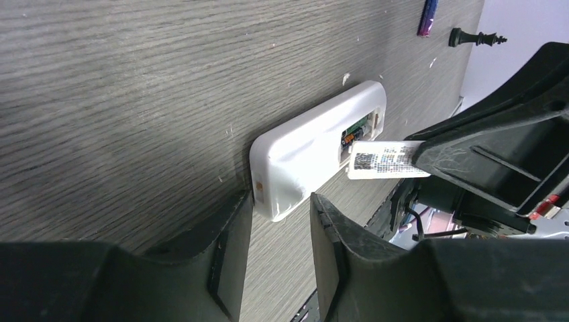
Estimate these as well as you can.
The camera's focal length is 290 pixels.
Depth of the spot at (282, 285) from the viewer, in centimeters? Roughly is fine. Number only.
22
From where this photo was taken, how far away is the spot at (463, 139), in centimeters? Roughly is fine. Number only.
16
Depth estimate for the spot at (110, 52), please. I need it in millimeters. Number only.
84
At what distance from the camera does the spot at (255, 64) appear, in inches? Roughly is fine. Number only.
5
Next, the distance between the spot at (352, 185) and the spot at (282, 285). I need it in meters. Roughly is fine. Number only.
0.11
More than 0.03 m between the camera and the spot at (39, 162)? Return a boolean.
true
